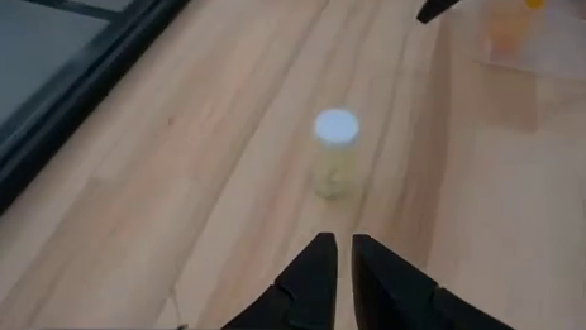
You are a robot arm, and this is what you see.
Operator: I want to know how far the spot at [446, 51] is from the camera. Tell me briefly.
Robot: Depth: 37.2 cm.
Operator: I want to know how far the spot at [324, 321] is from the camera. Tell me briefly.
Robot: Depth: 6.3 cm.
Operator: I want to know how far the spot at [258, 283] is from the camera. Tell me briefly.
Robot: Depth: 24.0 cm.
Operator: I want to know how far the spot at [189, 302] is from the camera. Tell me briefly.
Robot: Depth: 23.4 cm.
